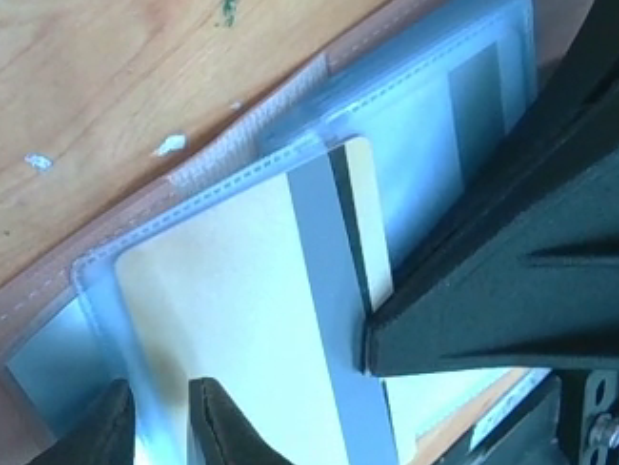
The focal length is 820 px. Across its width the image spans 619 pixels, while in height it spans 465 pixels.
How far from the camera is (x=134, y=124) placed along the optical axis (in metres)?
0.136

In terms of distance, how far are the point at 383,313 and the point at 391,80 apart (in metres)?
0.047

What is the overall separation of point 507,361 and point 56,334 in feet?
0.310

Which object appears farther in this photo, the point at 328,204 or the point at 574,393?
the point at 574,393

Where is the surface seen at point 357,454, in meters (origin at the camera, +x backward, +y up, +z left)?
(-0.191, -0.051, -0.010)

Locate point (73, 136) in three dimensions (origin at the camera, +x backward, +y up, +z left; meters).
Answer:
(-0.128, 0.015, 0.038)

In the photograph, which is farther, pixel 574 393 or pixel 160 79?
pixel 574 393

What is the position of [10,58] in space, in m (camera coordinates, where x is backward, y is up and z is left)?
(-0.116, 0.026, 0.043)

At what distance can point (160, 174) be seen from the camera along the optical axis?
0.470 ft

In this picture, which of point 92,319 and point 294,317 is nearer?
point 92,319

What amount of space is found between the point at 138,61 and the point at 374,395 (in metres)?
0.094

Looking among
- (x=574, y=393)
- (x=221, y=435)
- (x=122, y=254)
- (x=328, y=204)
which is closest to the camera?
(x=221, y=435)

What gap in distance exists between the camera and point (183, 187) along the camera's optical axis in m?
0.146

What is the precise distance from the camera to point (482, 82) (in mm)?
173

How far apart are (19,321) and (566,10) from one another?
166 millimetres

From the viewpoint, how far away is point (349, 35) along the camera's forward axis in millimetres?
168

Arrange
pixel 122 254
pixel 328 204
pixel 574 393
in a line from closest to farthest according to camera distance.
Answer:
pixel 122 254
pixel 328 204
pixel 574 393

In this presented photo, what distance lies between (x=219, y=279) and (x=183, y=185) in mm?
19

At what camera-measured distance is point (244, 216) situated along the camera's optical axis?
150mm

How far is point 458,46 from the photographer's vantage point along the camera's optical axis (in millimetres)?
165

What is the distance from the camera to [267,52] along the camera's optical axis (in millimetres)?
154

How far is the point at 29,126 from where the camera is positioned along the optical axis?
0.121m
